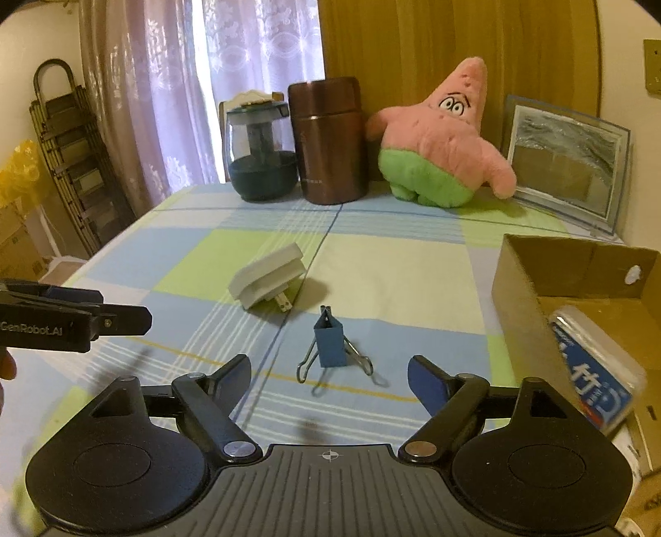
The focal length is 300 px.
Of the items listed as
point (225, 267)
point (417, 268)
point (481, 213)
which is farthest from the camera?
point (481, 213)

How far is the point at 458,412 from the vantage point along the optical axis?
7.1cm

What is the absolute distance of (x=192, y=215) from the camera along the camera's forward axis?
48.1 cm

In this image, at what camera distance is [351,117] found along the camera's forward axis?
39.4 centimetres

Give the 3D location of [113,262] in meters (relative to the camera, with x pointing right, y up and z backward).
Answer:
(-0.323, 0.034, -0.381)

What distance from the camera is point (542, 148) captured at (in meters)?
0.359

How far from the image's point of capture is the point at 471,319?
243 millimetres

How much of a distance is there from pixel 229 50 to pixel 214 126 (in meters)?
0.403

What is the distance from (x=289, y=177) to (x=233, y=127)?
0.421 feet

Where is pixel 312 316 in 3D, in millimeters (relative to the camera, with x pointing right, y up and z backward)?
(-14, -26, -267)

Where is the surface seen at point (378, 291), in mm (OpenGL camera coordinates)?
(45, -5, -285)

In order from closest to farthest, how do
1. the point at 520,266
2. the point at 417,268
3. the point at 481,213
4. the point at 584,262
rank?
the point at 520,266 < the point at 584,262 < the point at 417,268 < the point at 481,213

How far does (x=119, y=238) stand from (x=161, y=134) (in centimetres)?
133.1

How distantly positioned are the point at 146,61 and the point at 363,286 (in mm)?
1791

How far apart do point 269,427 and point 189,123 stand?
1630 mm

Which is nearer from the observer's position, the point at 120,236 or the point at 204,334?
the point at 204,334

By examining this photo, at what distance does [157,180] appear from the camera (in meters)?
1.578

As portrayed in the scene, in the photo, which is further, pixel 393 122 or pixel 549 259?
pixel 393 122

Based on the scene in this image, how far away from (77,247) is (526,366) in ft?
7.029

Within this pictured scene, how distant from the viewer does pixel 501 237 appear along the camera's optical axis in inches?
13.52

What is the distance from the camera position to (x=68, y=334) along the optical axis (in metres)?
0.105

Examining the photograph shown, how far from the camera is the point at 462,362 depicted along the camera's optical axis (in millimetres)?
209

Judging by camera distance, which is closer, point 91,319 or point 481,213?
point 91,319
